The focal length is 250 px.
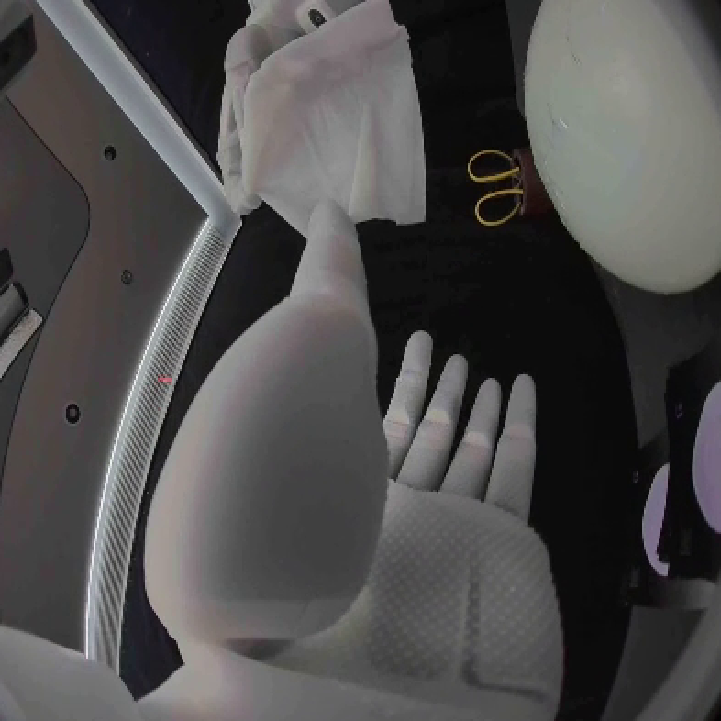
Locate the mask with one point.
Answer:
[325, 122]

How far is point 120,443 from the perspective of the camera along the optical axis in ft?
2.994

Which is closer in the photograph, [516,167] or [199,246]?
[516,167]

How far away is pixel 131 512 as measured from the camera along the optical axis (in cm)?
90.9

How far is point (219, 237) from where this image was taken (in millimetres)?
1362

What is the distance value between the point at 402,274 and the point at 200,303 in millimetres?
1250

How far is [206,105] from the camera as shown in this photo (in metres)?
0.885

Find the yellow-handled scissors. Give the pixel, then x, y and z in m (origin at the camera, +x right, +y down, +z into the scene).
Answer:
[509,195], at (0.257, -0.221, 0.347)

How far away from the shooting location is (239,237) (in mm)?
1420

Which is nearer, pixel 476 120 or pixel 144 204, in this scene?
pixel 476 120

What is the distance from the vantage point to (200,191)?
1.190m

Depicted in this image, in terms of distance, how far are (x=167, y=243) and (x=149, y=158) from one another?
1.350ft

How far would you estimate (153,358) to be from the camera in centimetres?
107.5

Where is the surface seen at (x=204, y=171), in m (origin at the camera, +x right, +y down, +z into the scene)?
(-0.952, -0.948, 1.175)

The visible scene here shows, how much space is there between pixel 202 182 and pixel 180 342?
2.654 feet

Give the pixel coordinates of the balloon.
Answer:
(635, 116)

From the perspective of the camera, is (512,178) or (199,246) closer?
(512,178)

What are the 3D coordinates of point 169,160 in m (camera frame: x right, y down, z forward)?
(-1.063, -0.916, 0.963)

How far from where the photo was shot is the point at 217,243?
1.358 meters

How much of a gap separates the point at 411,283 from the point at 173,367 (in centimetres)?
133.0
